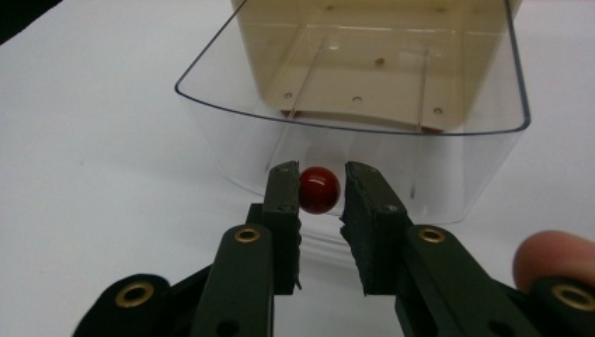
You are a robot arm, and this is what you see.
Comparing the small red knob at <320, 190> with the surface at <261, 110>, the object at greater depth is the surface at <261, 110>.
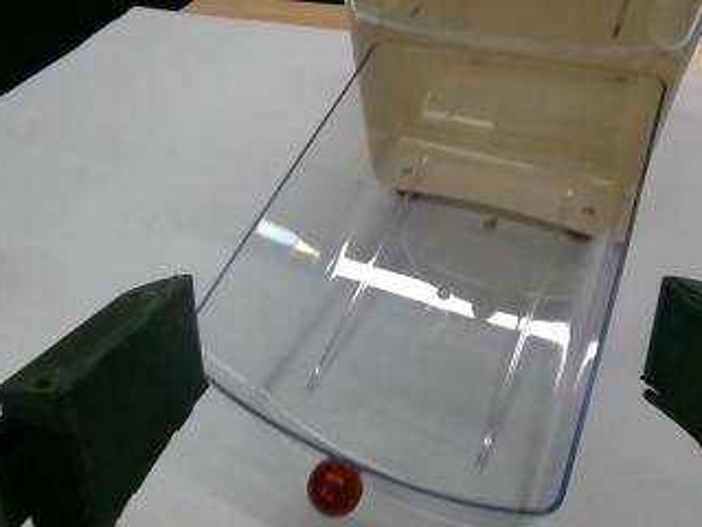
Comparing the surface at <444, 328> with the small red knob at <332, 486>, the object at greater depth is the surface at <444, 328>.
